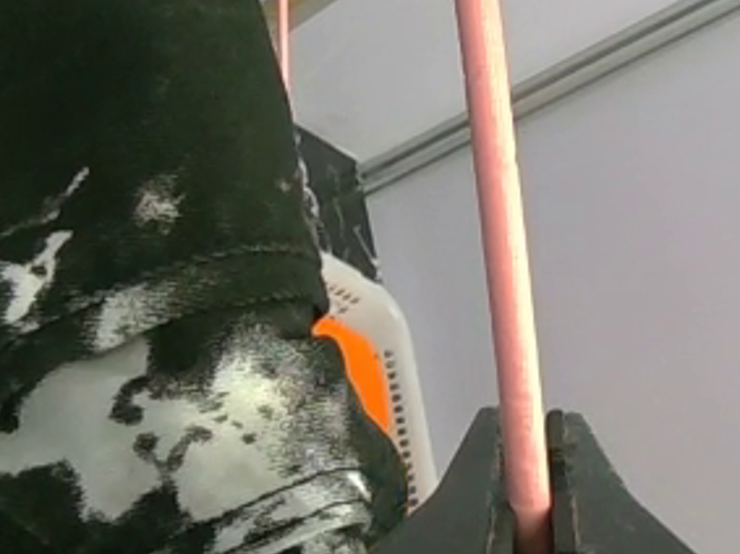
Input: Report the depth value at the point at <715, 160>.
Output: about 0.979 metres
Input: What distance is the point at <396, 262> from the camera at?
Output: about 1.179 metres
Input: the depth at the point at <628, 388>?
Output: about 0.972 metres
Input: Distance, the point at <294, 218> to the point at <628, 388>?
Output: about 0.836 metres
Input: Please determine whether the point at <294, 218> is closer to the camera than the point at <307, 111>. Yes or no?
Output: yes
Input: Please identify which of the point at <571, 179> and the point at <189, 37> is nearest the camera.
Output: the point at <189, 37>
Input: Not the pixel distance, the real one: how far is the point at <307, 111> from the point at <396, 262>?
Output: about 0.197 metres
